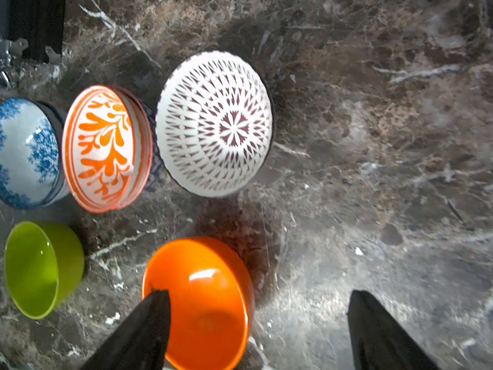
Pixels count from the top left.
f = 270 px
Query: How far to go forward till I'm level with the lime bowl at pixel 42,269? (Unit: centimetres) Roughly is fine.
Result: Roughly 20 cm
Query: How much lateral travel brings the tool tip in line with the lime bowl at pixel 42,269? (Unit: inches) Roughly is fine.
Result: Left by 12 in
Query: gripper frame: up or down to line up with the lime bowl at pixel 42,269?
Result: Down
